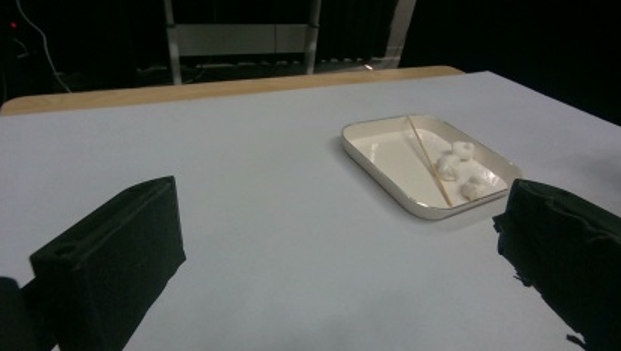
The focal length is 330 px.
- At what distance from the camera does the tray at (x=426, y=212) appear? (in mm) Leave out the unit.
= 271
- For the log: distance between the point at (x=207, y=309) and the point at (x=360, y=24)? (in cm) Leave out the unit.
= 258
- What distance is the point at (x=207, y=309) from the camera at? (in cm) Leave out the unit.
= 19
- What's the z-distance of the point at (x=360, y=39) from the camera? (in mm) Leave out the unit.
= 2520
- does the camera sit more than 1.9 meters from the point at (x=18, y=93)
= No
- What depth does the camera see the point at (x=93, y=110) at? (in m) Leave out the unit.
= 0.37
